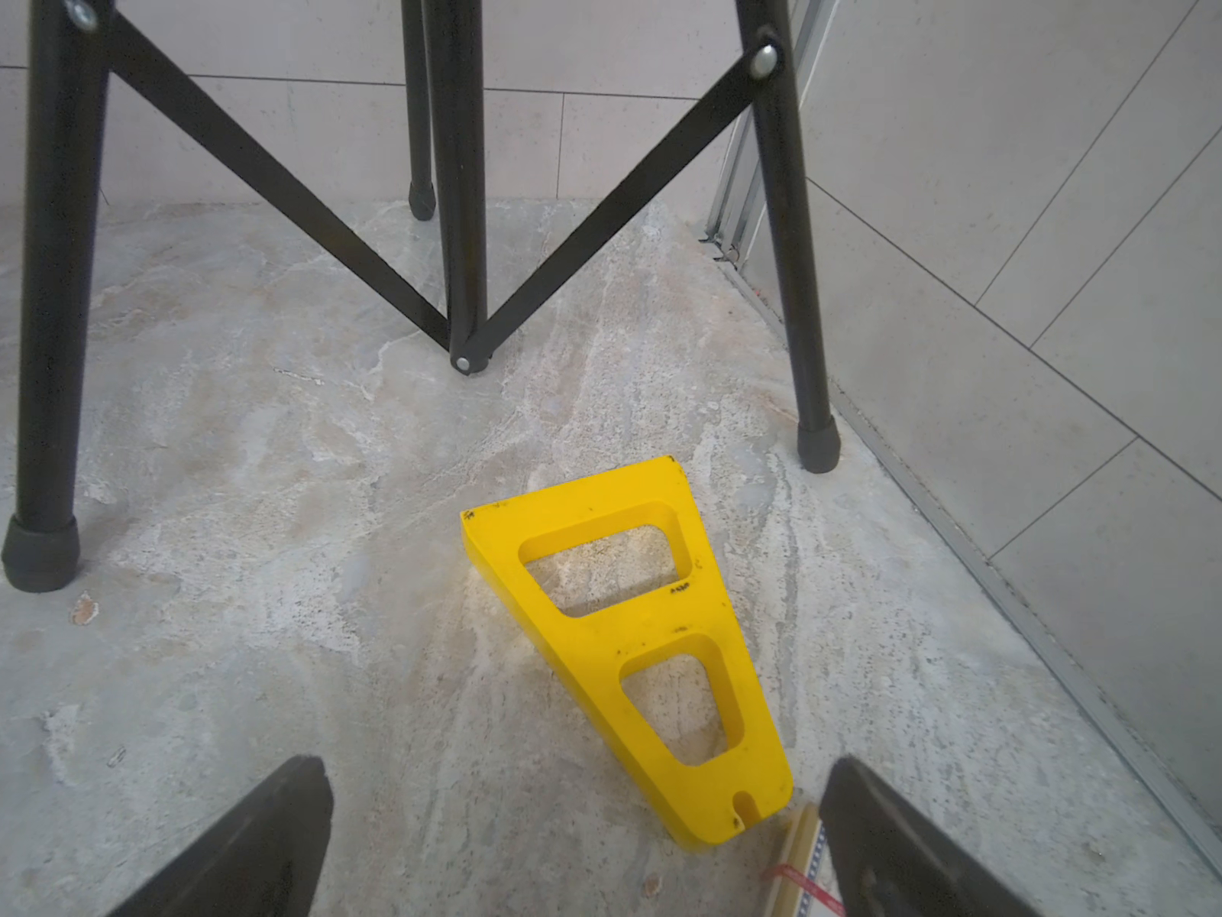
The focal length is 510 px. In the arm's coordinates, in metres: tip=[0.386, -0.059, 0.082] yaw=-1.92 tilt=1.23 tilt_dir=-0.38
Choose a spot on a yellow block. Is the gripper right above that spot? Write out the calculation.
Yellow block: at (641, 623)
Spot straight below the gripper: (549, 863)
Offset right in the picture ≈ 0.029 m
Offset up in the picture ≈ 0.064 m
Picture right, in the arm's axes = (cos(yaw), sin(yaw)) = (cos(-1.92), sin(-1.92)) = (-0.342, -0.940)
Picture up, in the arm's axes = (-sin(yaw), cos(yaw)) = (0.940, -0.342)
Move = offset right × picture right + offset up × picture up = 0.029 × (-0.342, -0.940) + 0.064 × (0.940, -0.342) = (0.050, -0.049) m
New position = tip + move = (0.386, -0.059) + (0.050, -0.049) = (0.436, -0.108) m
Length of the move = √(0.050² + (-0.049)²) = 0.070 m
Lined up (within 0.02 m)? 0.070 ≥ 0.02, so no
